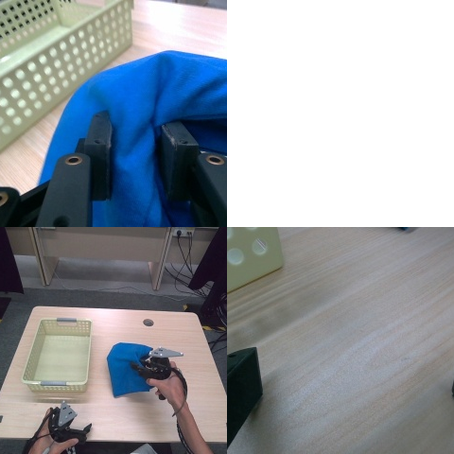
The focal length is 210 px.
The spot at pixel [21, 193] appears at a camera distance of 19.9 cm.
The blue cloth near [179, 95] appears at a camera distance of 8.7 cm.
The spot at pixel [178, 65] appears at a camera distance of 9.0 cm.
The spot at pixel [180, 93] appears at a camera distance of 8.7 cm.
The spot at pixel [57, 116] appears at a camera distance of 26.2 cm.
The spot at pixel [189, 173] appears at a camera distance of 7.3 cm.
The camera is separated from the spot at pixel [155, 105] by 8.9 cm.
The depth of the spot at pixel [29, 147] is 23.7 cm.
